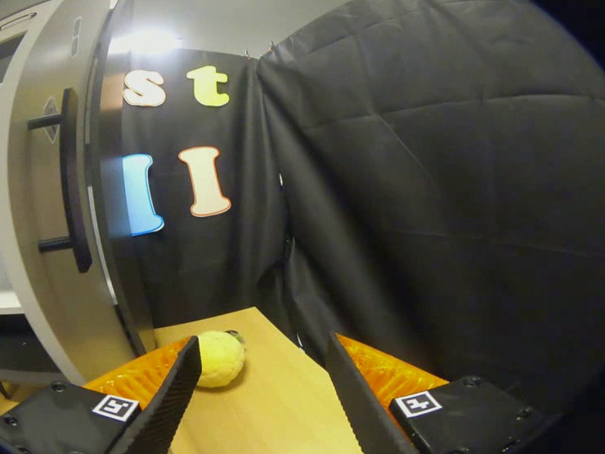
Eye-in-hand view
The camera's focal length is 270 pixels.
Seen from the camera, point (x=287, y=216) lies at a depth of 1064 mm.
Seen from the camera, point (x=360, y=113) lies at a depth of 707 mm.
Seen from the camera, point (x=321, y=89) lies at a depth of 791 mm.
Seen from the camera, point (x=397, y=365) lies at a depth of 104 mm.
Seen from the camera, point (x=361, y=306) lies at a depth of 823 mm.
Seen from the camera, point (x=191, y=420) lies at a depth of 392 mm.
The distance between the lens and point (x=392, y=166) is 671 mm.
